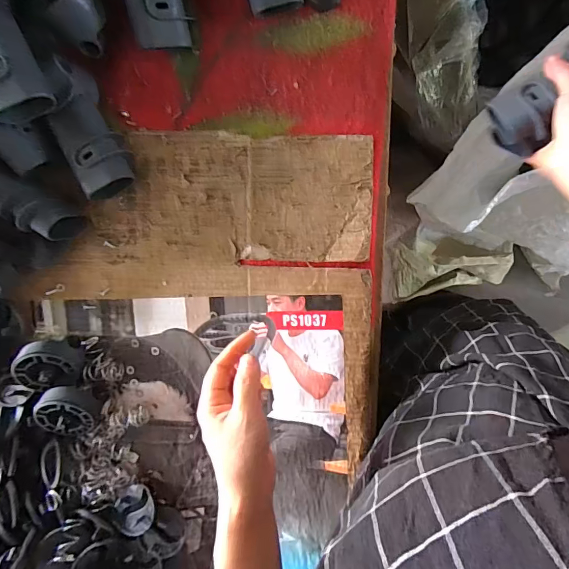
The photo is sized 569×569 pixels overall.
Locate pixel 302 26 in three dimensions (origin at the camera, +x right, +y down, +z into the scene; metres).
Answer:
(0.023, -0.288, 0.414)

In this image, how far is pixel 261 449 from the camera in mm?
347

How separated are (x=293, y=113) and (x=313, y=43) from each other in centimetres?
7.9

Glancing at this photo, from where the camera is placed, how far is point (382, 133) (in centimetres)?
42.5

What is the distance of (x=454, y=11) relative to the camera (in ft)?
1.625

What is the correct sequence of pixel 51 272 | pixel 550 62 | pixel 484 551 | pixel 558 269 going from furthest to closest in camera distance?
1. pixel 558 269
2. pixel 51 272
3. pixel 550 62
4. pixel 484 551

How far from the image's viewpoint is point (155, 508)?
0.529m

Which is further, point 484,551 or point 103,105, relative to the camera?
point 103,105

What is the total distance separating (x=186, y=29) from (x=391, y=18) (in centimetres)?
22.5

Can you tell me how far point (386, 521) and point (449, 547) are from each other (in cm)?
4.6

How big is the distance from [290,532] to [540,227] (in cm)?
63.4

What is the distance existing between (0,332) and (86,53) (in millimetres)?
343

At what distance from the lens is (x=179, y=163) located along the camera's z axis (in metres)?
0.467

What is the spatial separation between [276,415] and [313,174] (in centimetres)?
28.9

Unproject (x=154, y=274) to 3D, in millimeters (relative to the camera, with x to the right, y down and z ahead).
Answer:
(-148, -17, 501)

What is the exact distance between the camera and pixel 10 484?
0.547 metres

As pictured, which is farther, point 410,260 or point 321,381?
point 410,260

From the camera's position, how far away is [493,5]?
0.567m

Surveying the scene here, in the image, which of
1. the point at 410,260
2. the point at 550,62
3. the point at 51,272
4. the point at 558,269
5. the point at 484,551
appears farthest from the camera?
the point at 558,269

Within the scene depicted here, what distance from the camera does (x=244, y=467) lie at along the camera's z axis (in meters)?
0.339

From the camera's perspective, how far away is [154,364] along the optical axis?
52.2 cm

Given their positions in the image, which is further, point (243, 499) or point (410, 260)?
point (410, 260)

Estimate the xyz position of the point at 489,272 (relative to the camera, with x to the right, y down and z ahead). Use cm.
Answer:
(51.2, -3.3, 89.6)
